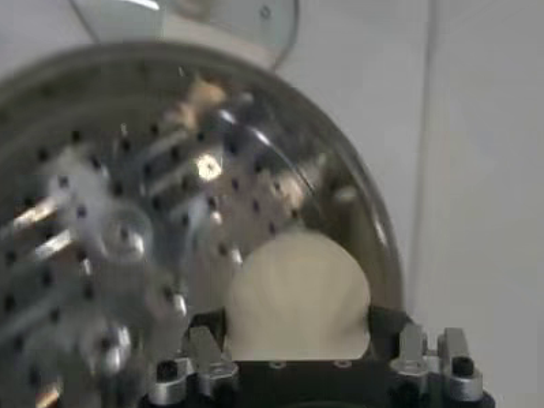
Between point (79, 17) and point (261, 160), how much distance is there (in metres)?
0.291

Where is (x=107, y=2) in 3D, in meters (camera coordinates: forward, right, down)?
(0.501, -0.182, -0.222)

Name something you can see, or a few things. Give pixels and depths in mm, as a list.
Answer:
- bun (299, 295): 219 mm

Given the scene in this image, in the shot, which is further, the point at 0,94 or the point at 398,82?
the point at 398,82

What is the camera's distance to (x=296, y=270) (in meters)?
0.224

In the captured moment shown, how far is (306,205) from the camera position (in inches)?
13.96

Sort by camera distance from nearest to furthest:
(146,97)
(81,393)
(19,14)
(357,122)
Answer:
(81,393), (146,97), (19,14), (357,122)

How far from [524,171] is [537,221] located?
2.49 inches

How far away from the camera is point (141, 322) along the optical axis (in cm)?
30.4

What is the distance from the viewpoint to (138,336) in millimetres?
302

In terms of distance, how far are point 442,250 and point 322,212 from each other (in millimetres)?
287

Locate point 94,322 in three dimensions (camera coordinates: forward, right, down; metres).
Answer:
(0.293, -0.116, 0.078)

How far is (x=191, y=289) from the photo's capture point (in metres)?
0.321

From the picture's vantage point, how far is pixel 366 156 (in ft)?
1.944

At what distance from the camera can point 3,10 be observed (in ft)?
1.515

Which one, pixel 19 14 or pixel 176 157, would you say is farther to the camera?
pixel 19 14

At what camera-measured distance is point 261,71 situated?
0.981 feet

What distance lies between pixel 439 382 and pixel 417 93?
1.858ft
